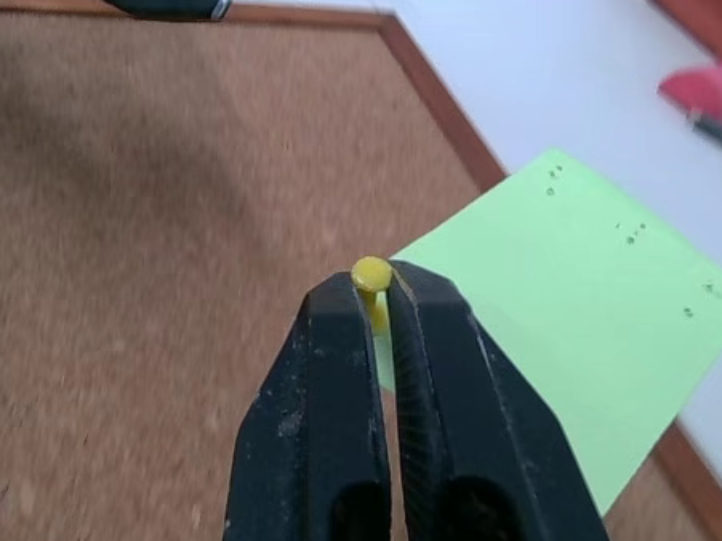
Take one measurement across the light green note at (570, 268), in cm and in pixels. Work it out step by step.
Physical size ≈ 5.8 cm
Endpoints: (502, 183), (681, 407)
Apparent size = sqrt((681 - 502)^2 + (407 - 183)^2) = 287 px
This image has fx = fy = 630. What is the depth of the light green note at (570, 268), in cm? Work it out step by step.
Distance from the camera = focal length * physical size / apparent size = 630 * 5.8 / 287 = 12.7 cm
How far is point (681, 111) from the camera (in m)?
0.394
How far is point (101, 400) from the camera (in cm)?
16.9
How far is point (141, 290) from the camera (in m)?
0.195
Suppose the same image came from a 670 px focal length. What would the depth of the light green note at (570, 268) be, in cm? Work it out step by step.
Distance from the camera = focal length * physical size / apparent size = 670 * 5.8 / 287 = 13.5 cm
